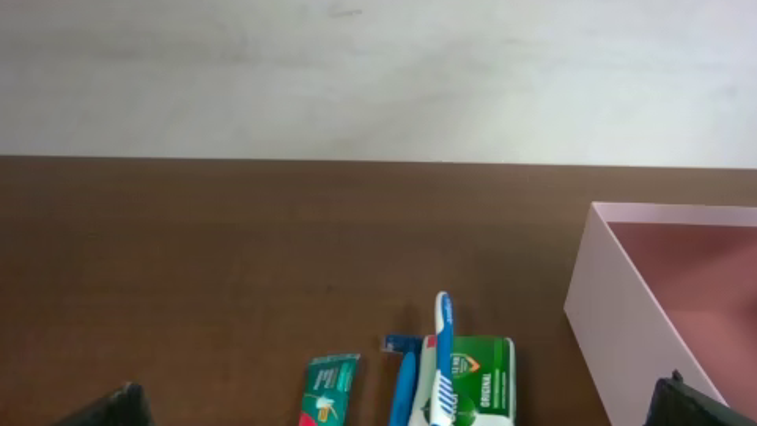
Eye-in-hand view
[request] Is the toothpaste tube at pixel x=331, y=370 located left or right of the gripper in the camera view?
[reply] left
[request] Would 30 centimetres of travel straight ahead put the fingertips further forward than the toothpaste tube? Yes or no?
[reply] yes
